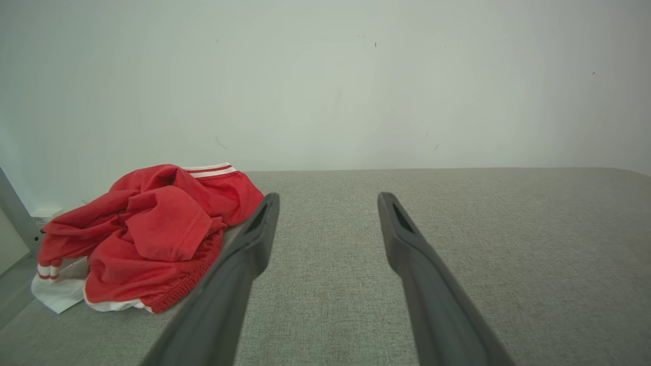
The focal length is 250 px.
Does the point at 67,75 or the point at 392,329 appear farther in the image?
the point at 67,75

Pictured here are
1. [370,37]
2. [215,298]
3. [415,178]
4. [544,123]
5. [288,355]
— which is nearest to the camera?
[215,298]

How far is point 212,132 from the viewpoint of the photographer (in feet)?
2.03

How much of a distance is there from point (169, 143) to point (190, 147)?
5.5 centimetres

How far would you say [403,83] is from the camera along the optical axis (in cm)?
57.7

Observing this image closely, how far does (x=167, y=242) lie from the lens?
0.21 meters

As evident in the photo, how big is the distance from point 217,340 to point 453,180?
44.5 centimetres

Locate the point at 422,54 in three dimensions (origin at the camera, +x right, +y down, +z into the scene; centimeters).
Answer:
(22.6, -27.3, 55.3)

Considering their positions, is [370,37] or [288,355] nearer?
[288,355]

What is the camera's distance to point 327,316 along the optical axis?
0.681 ft

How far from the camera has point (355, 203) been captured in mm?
351

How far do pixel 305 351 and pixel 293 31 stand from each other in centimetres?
57.2

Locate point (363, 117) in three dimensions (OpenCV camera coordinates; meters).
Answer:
(0.099, -0.140, 0.606)

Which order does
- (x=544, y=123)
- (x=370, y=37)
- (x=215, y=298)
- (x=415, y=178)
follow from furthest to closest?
(x=544, y=123), (x=370, y=37), (x=415, y=178), (x=215, y=298)

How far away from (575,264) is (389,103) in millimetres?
453

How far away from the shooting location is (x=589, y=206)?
33.8 cm

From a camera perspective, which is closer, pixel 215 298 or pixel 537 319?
pixel 215 298

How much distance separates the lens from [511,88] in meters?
0.58

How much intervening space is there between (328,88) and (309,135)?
0.12 meters

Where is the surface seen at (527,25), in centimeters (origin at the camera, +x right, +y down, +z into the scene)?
(46.0, -33.5, 52.8)

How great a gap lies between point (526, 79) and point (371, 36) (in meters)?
0.39

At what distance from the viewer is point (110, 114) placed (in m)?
0.60

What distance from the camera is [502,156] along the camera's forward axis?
64.6 cm
